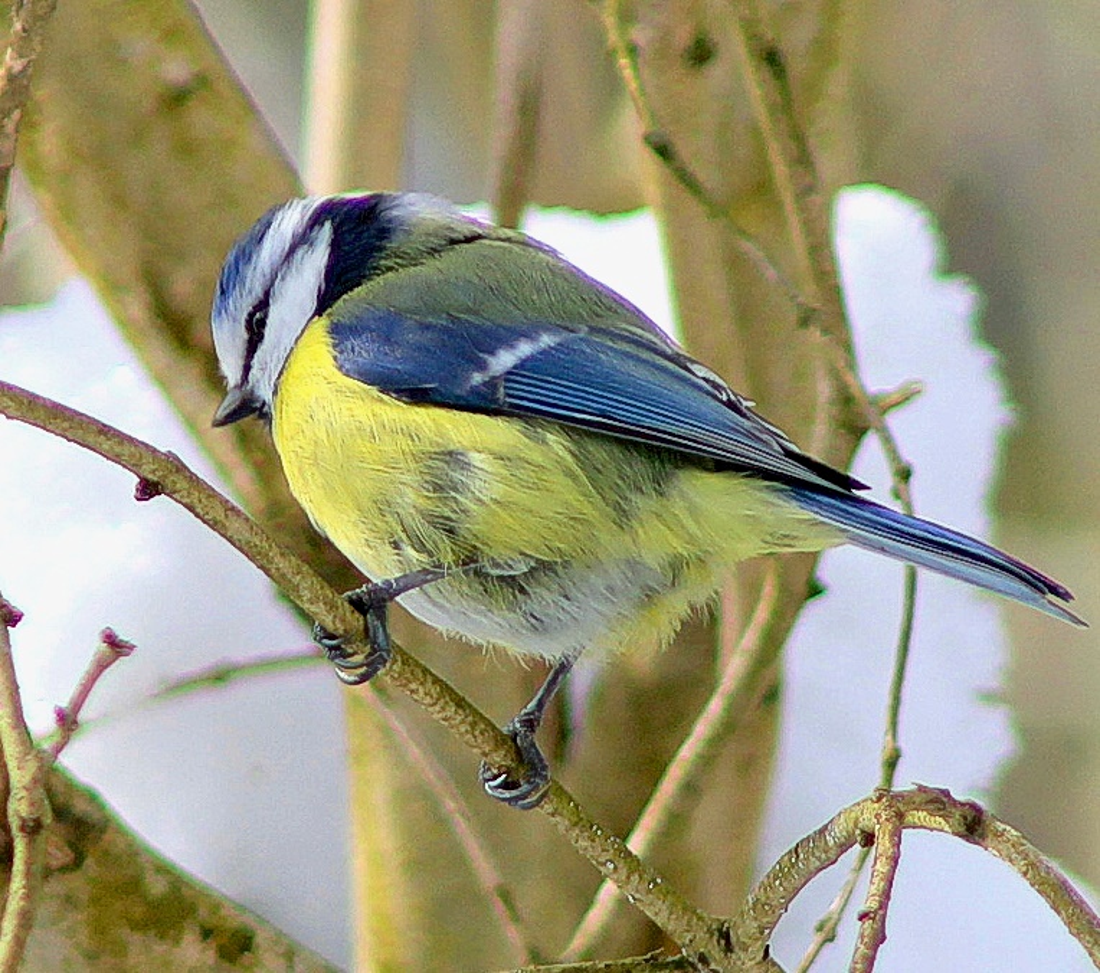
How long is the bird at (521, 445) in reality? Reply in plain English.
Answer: It's 11.2cm long.
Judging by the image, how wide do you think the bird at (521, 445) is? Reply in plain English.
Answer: Roughly 5.7cm.
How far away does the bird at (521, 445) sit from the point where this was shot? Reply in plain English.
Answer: Its depth is about 28.1cm.
